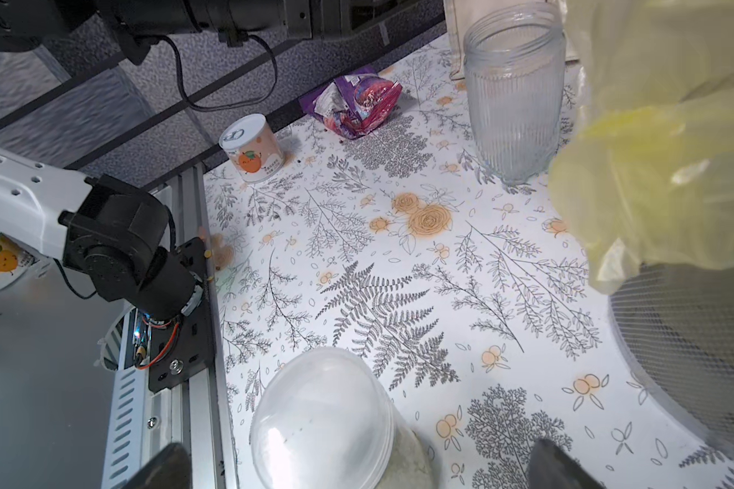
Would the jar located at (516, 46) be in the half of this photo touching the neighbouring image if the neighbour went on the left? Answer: No.
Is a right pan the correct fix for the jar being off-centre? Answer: Yes.
